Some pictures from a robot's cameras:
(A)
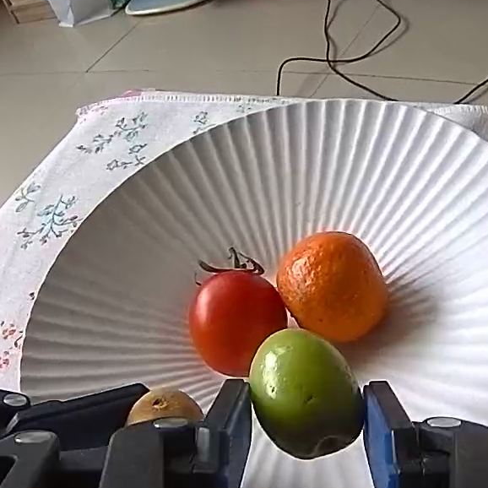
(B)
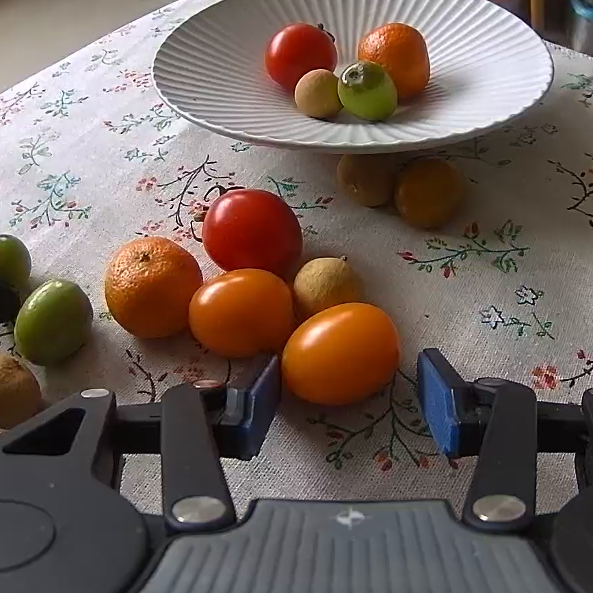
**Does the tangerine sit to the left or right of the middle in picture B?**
left

